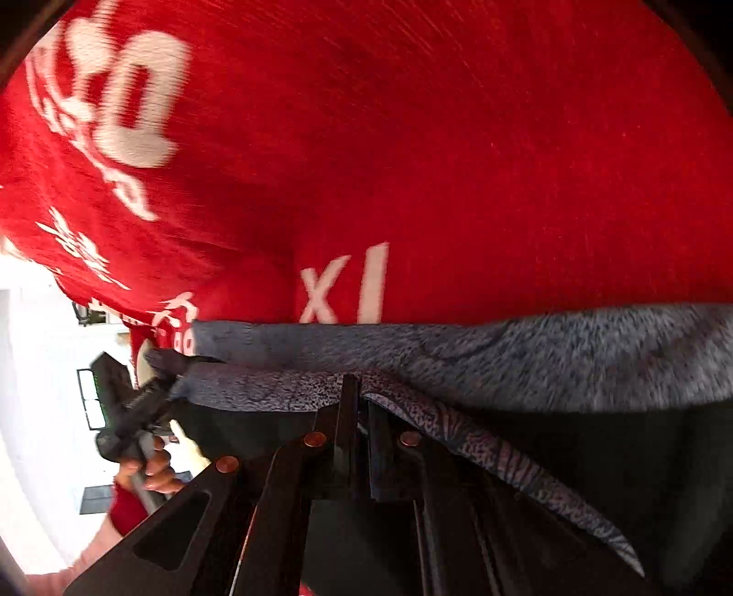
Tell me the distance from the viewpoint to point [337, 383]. Roughly 13.3 centimetres from the viewpoint.
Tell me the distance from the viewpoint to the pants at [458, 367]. Roughly 10.4 centimetres from the viewpoint.
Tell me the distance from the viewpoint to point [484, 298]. Roughly 10.6 centimetres from the viewpoint.
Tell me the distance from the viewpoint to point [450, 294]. Roughly 11.8 centimetres from the viewpoint.
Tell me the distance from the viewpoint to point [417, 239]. Roughly 13.1 centimetres from the viewpoint.
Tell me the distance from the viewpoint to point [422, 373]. Roughly 11.6 centimetres from the viewpoint.
